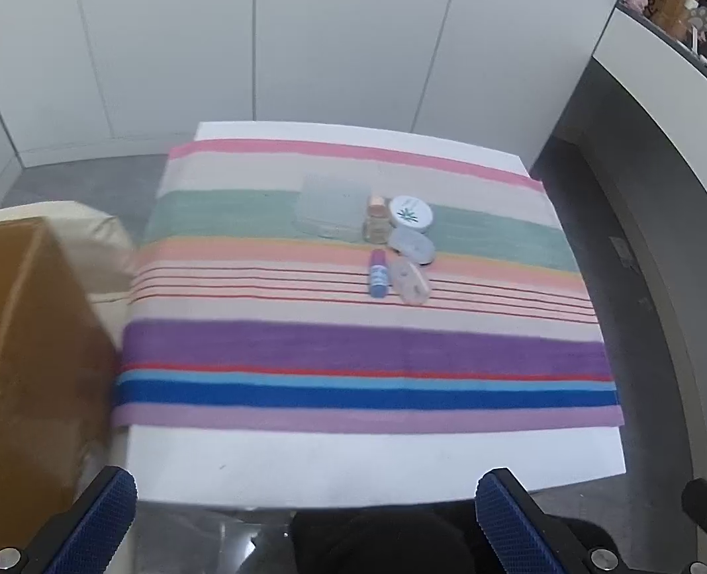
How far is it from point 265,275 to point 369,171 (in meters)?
0.23

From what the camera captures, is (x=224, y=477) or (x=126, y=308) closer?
(x=224, y=477)

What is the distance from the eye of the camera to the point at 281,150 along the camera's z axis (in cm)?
56.1

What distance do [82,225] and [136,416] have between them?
21.9 cm

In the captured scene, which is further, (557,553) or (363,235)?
(363,235)

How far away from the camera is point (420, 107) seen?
111.6 centimetres

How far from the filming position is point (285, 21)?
2.883 ft

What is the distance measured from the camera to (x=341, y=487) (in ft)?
1.06

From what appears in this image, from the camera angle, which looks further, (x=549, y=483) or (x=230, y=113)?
(x=230, y=113)

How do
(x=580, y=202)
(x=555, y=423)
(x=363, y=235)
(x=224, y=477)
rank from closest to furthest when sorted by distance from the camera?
(x=224, y=477) → (x=555, y=423) → (x=363, y=235) → (x=580, y=202)

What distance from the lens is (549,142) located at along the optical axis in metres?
1.69

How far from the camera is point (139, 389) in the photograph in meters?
0.34

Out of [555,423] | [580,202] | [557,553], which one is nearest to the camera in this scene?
[557,553]

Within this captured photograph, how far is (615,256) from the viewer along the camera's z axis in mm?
1324

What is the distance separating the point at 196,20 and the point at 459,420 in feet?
3.53

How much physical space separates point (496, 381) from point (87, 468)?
408mm

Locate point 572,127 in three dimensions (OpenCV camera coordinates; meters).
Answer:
(1.087, -0.824, 1.695)

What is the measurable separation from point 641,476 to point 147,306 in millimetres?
1248

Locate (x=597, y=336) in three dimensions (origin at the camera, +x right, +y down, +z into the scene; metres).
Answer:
(0.332, 0.051, 0.478)

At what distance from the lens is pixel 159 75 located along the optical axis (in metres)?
0.96

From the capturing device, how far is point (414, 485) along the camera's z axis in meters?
0.33

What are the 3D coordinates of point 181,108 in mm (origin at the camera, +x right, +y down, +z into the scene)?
(-490, -559, 1068)

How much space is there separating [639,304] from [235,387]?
1438 mm
